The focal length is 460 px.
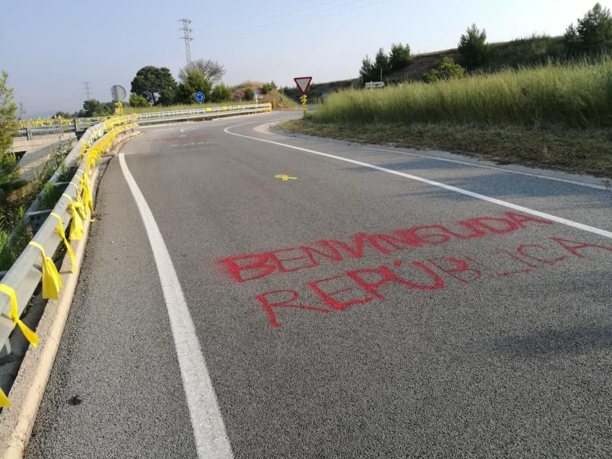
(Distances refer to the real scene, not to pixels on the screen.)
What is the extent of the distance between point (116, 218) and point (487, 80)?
10.3 meters

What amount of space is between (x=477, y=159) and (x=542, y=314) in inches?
263

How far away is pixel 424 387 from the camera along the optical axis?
2.56 metres

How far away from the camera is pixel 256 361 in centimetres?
291

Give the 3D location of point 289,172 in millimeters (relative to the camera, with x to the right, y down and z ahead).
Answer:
(-340, -1191, 9484)

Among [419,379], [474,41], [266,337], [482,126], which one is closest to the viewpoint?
[419,379]

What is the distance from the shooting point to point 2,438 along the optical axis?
2219mm

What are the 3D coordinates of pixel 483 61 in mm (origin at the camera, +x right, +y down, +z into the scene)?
(20750, -19563, 53344)

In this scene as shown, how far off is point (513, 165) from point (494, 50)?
53.4m

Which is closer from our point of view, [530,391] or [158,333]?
[530,391]

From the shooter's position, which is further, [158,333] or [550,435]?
[158,333]

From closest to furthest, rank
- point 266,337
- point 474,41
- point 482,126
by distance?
point 266,337, point 482,126, point 474,41

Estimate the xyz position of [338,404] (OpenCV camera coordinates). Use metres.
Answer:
(0.18, 0.95, 2.47)

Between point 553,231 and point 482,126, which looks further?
point 482,126

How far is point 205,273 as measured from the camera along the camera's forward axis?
4.38 m

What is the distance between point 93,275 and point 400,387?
332cm

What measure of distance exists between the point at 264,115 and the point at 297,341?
41806mm

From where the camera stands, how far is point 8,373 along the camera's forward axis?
291 cm

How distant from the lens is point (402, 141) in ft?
40.9

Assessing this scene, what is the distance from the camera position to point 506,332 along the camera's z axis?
120 inches

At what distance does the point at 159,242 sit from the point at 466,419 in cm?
407

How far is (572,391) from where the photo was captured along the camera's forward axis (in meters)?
2.44

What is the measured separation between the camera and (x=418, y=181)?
302 inches
